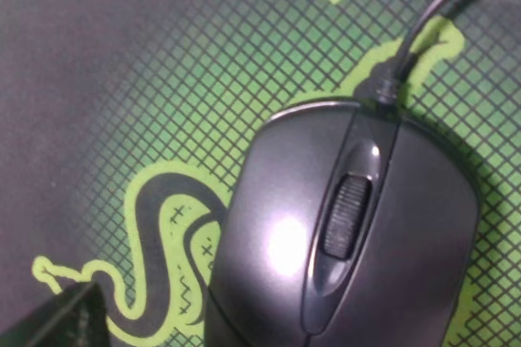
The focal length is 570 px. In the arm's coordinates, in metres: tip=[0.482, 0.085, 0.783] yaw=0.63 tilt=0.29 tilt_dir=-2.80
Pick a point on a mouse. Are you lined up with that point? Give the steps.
Mouse: at (343, 250)
Spot straight below the gripper: (337, 280)
Offset right in the image ≈ 0.001 m
Offset up in the image ≈ 0.006 m
Image right, in the arm's axes = (cos(yaw), sin(yaw)) = (cos(0.63), sin(0.63)) = (0.808, 0.589)
Image up, in the arm's axes = (-sin(yaw), cos(yaw)) = (-0.589, 0.808)
Move = offset right · image right + offset up · image up = 0.001 · (0.808, 0.589) + 0.006 · (-0.589, 0.808) = (-0.003, 0.005) m
Goal = tip + move = (0.482, 0.085) + (-0.003, 0.005) = (0.479, 0.090) m
Length of the move = √((-0.003)² + 0.005²) = 0.006 m
Lined up (within 0.02 m)? 0.006 < 0.02, so yes
